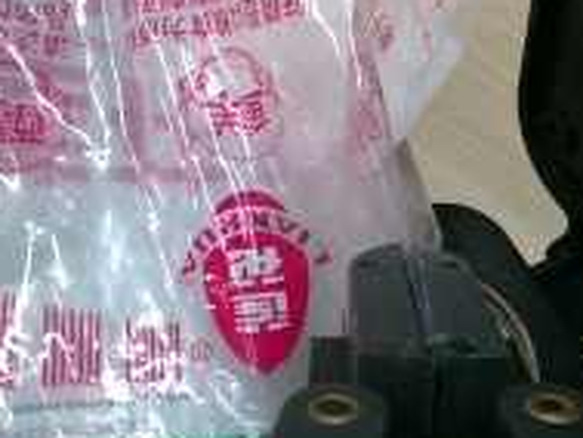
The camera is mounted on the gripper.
### Compute the depth difference, the point at (547, 214) minus the point at (445, 362).
[a] 16.9 centimeters
[b] 11.9 centimeters
a

### Compute the depth difference, the point at (467, 100) minus the point at (448, 396).
[a] 39.5 centimeters
[b] 73.7 centimeters
[c] 21.1 centimeters
c

### Compute the depth difference, the point at (501, 13) minus the point at (550, 106).
[a] 6.2 centimeters
[b] 18.3 centimeters
[c] 10.7 centimeters
[d] 31.5 centimeters
b

### Let me know the depth of the point at (461, 217).
[a] 15.7 centimeters
[b] 30.6 centimeters
[c] 8.1 centimeters
[d] 4.1 centimeters
a

### Estimate the real-world distance between the point at (461, 217) and the point at (547, 214).
[a] 5.6 centimeters
[b] 10.4 centimeters
b

### Straight-line distance, the point at (445, 362) to the point at (550, 106)?
[a] 3.1 centimeters
[b] 4.8 centimeters
[c] 11.7 centimeters
[d] 7.5 centimeters
d

### Report the point-to-point distance between the point at (467, 100) and the point at (448, 396).
[a] 23.1 centimeters
[b] 48.5 centimeters
a

